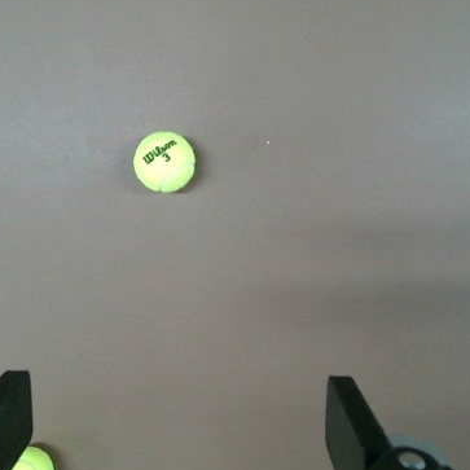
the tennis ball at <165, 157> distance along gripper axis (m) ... 0.387
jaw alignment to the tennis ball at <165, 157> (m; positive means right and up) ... -0.040, 0.090
